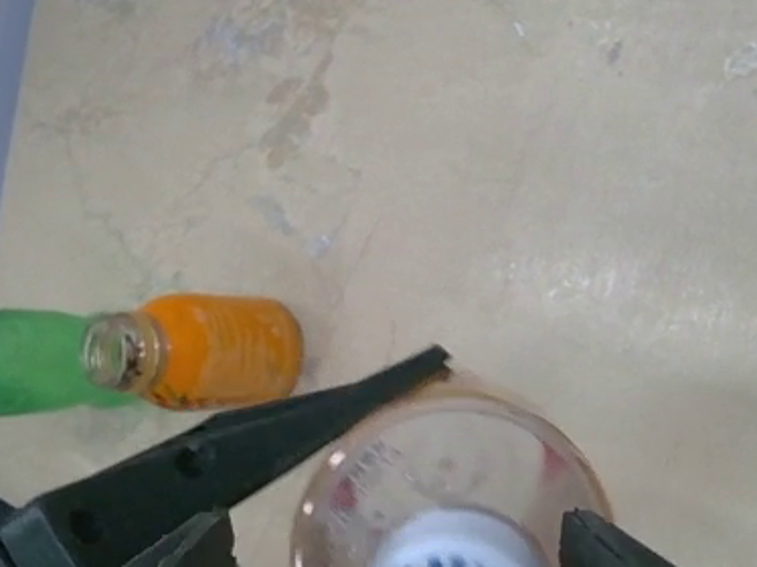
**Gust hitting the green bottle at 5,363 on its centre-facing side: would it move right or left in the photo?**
left

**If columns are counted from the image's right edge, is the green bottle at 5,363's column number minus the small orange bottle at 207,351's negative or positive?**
positive

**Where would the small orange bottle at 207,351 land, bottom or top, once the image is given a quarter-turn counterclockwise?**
bottom

